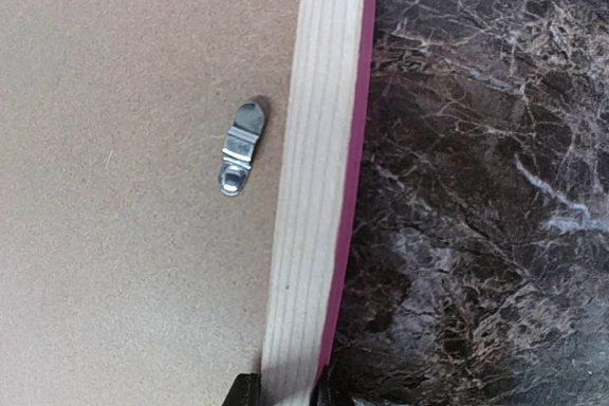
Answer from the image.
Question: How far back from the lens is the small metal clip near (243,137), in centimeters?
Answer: Depth: 9.3 cm.

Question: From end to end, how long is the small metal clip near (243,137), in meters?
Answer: About 0.027 m, I think.

